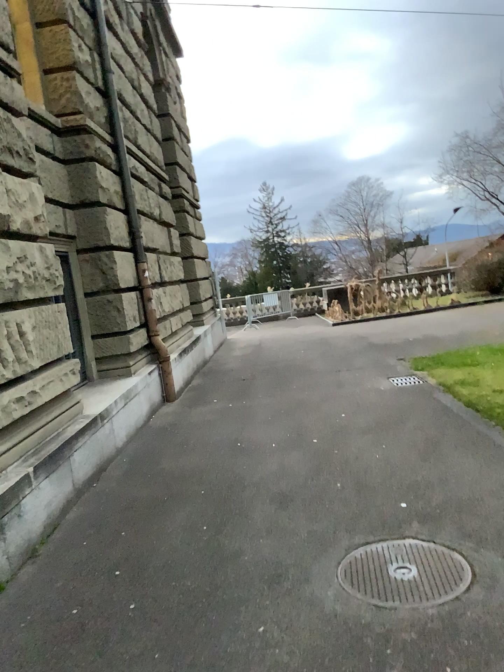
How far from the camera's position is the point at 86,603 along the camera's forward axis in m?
2.78

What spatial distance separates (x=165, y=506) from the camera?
3.91m

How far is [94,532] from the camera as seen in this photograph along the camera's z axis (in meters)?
3.58

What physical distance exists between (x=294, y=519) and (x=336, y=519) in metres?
0.26

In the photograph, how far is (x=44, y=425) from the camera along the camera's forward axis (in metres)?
4.15

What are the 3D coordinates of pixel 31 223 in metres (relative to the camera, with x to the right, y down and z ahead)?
(-1.72, -0.83, 4.38)

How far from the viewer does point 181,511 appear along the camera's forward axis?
3.80 meters

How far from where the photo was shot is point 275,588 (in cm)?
275

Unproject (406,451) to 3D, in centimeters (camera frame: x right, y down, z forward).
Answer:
(126, 99, 450)

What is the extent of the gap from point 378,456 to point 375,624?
2159mm

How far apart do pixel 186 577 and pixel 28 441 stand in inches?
63.7

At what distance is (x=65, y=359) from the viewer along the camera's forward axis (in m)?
4.76

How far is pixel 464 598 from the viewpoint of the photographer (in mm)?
2500

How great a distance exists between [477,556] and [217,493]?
6.12 ft

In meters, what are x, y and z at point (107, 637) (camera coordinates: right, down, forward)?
(-0.64, 1.37, 2.48)

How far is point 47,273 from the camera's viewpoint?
4559 millimetres
